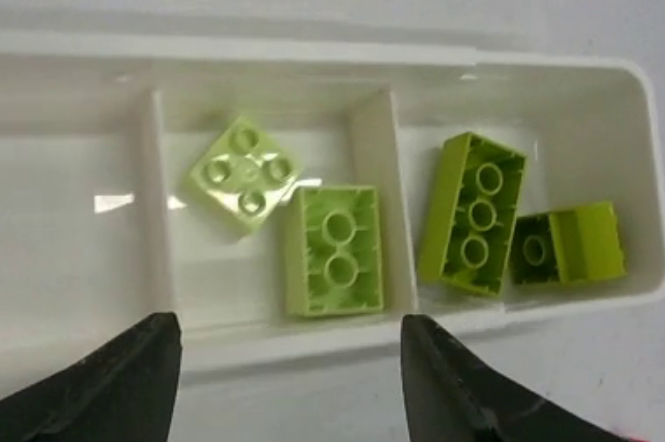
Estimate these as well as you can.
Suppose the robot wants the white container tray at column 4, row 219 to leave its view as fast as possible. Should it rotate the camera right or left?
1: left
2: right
2
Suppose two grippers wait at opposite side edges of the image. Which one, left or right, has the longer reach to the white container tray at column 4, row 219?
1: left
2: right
2
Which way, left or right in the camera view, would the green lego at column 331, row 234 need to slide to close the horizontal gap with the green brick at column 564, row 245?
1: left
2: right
2
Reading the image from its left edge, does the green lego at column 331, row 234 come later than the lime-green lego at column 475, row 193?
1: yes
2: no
2
